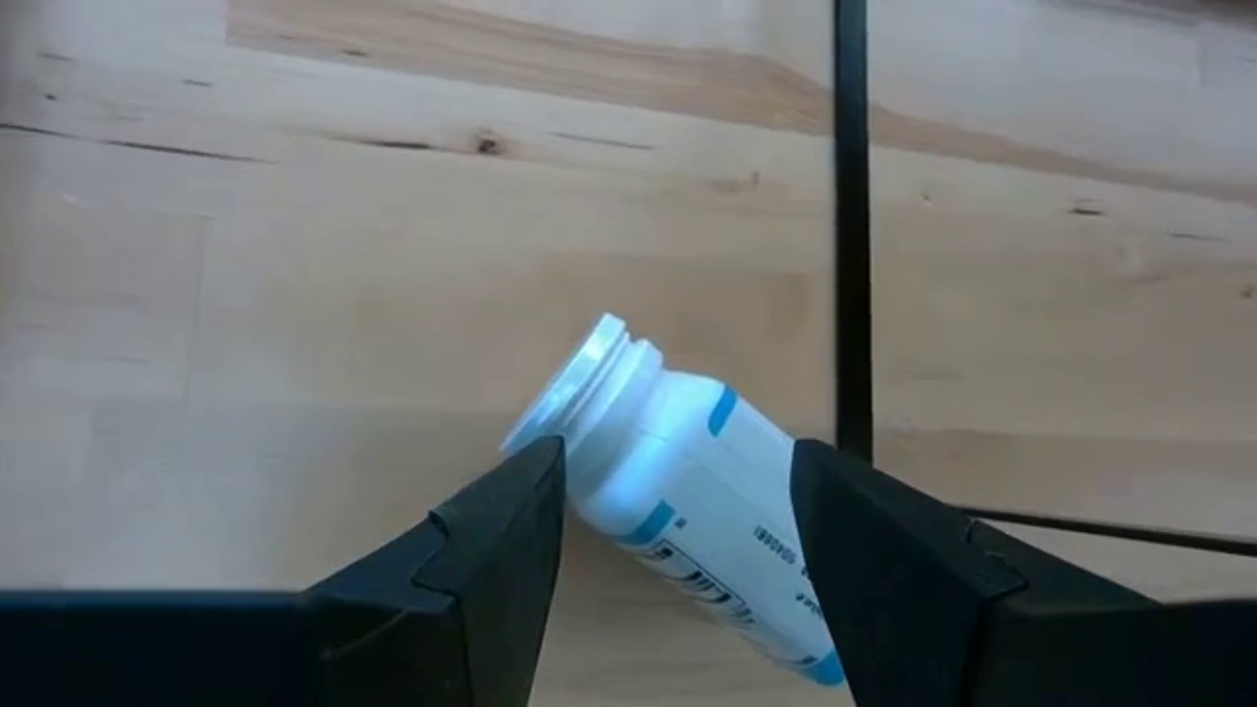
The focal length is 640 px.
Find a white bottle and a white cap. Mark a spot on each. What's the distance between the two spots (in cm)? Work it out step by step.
White bottle: at (678, 454), depth ≈ 12.0 cm
White cap: at (560, 395), depth ≈ 12.3 cm
Gap across the image ≈ 2.5 cm
Depth gap = 12.3 - 12.0 = 0.3 cm
Distance = √(gap across the image² + depth gap²) = √(2.5² + 0.3²) = 2.5 cm
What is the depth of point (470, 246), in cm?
16.5
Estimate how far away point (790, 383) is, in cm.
18.2
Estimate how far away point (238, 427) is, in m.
0.147
